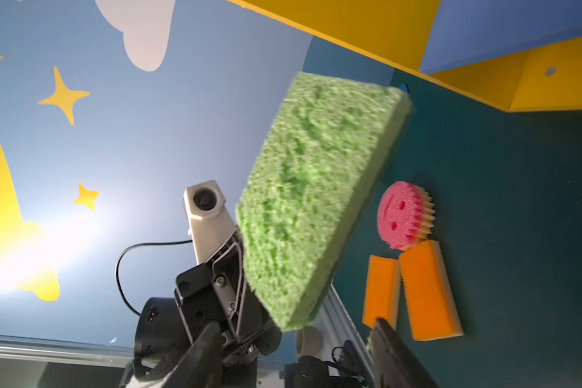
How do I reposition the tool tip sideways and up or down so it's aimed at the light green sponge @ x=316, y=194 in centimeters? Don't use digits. One centimetre to the right, three centimetres up.
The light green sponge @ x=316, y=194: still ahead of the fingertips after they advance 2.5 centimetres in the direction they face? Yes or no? Yes.
